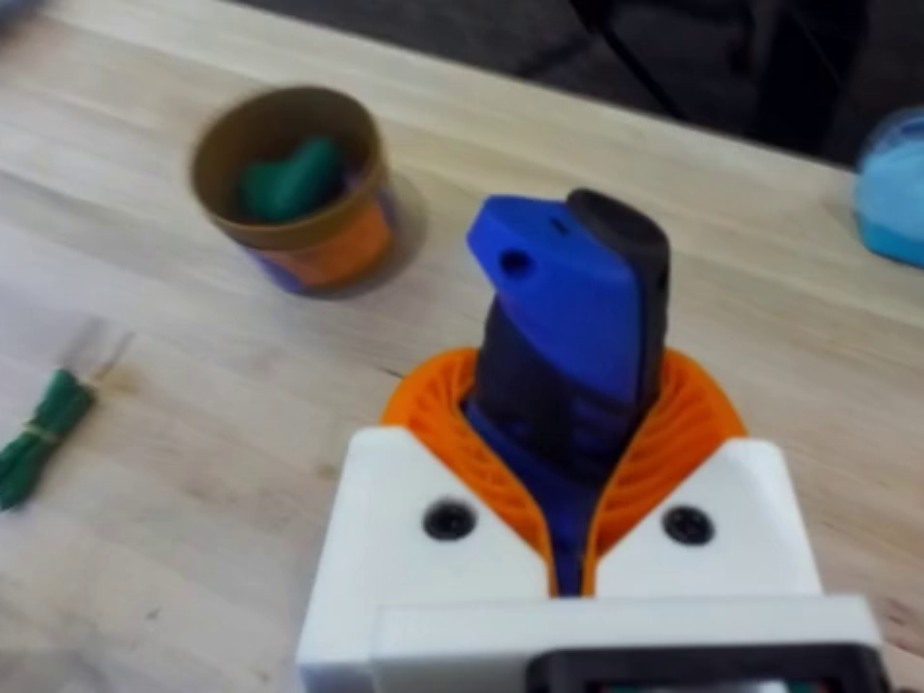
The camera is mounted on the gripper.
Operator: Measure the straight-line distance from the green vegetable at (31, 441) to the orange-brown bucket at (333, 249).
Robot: ~9.8 inches
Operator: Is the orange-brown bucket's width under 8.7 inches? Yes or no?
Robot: Yes
